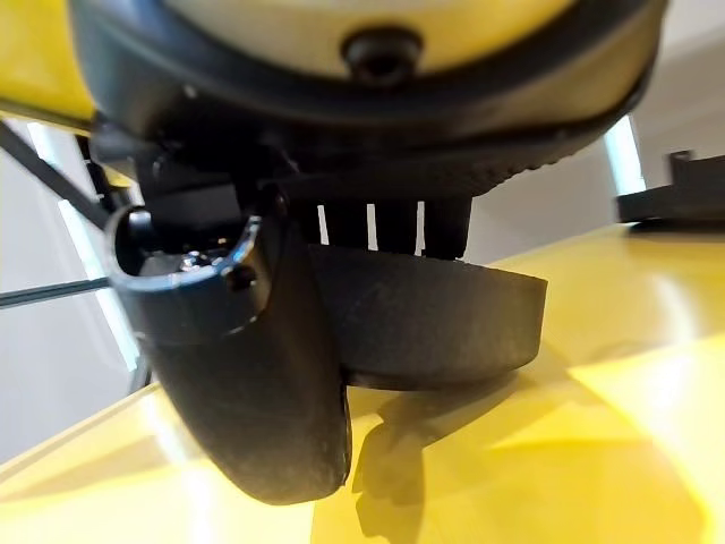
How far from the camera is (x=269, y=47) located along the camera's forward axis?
0.043 m

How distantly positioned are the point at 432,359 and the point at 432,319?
0.010m

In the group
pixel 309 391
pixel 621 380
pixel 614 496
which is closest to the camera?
pixel 309 391

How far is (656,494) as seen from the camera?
87mm

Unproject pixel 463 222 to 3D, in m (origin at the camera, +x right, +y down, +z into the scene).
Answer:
(0.034, -0.019, 0.111)

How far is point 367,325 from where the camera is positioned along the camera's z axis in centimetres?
8.0

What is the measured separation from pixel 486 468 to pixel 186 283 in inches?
4.51

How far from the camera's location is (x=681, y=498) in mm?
84

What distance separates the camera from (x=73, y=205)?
558mm

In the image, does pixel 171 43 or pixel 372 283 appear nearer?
pixel 171 43

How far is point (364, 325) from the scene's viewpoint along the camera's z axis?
0.079m

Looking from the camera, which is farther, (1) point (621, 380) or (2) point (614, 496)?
(1) point (621, 380)

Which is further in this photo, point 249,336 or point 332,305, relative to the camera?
point 332,305

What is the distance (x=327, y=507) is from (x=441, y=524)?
4.4cm

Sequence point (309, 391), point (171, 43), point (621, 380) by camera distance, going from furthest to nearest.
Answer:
point (621, 380) → point (309, 391) → point (171, 43)

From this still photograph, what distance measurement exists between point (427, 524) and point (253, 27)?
125 mm

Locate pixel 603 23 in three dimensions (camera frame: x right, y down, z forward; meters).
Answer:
(0.030, -0.032, 0.042)

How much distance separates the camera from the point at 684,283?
20.0cm

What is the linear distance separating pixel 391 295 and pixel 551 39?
0.054 meters

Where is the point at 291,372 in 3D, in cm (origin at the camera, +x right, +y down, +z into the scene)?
(-1.2, 1.6, 6.1)

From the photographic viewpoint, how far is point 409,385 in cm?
8.7

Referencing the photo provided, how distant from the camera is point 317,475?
0.236 feet
